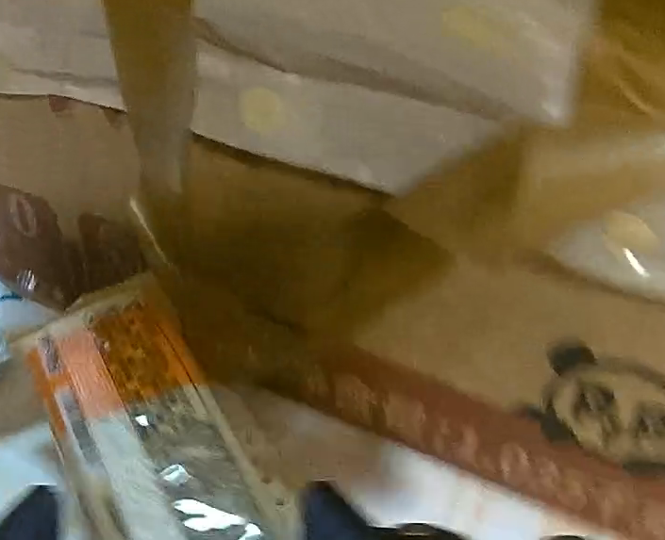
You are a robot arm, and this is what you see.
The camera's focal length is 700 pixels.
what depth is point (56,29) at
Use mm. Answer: I'd estimate 172 millimeters.
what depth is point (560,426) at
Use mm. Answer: I'd estimate 178 millimeters.
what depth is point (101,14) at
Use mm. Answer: I'd estimate 162 millimeters.
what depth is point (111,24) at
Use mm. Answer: I'd estimate 164 millimeters.
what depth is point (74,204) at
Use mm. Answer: I'd estimate 215 millimeters.
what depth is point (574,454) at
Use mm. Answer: I'd estimate 182 millimeters.
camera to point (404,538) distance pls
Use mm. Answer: It's roughly 95 millimeters from the lens.
